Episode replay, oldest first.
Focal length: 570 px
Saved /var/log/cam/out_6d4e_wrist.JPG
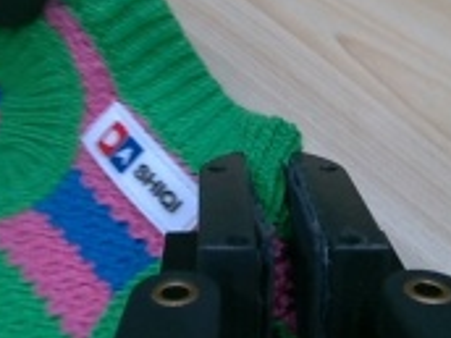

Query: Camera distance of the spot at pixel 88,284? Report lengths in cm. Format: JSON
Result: {"value_cm": 13.0}
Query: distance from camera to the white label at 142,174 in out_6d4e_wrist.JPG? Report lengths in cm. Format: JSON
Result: {"value_cm": 14.0}
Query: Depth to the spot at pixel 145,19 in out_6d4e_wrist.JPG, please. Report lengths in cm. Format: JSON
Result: {"value_cm": 15.4}
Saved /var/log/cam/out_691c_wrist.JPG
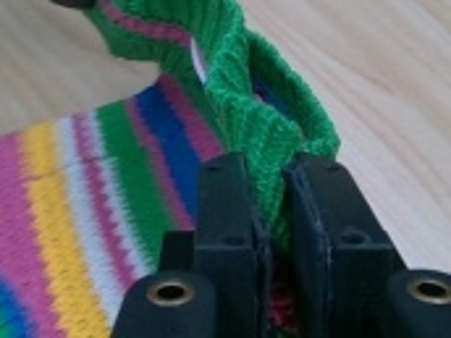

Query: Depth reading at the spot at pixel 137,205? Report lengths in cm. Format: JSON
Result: {"value_cm": 21.3}
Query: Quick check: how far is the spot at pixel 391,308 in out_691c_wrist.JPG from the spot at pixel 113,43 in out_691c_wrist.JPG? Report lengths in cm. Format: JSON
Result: {"value_cm": 14.3}
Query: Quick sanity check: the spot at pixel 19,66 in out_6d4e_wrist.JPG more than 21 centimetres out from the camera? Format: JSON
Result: {"value": false}
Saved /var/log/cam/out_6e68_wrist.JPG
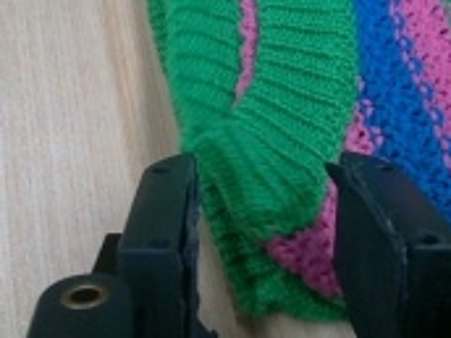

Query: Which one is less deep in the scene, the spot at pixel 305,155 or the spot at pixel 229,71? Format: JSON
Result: {"value": "spot at pixel 305,155"}
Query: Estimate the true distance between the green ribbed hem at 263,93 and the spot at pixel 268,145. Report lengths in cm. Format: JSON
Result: {"value_cm": 1.6}
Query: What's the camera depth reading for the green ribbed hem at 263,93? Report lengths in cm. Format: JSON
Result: {"value_cm": 11.3}
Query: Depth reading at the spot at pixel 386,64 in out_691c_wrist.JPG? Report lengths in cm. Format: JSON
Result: {"value_cm": 27.6}
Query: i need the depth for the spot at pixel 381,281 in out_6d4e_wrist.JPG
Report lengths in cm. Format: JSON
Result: {"value_cm": 7.6}
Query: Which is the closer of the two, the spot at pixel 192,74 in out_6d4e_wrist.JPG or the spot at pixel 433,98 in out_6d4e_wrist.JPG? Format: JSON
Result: {"value": "spot at pixel 192,74 in out_6d4e_wrist.JPG"}
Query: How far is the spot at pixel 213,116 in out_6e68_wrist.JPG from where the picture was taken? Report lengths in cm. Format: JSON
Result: {"value_cm": 11.0}
